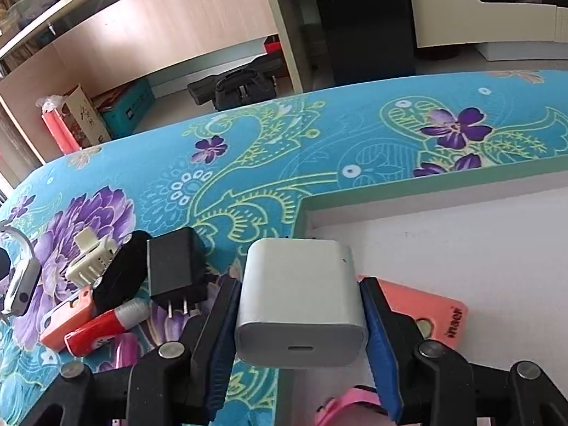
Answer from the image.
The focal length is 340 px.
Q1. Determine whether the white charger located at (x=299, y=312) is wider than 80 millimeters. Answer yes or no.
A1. no

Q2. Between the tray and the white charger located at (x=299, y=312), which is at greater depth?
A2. the tray

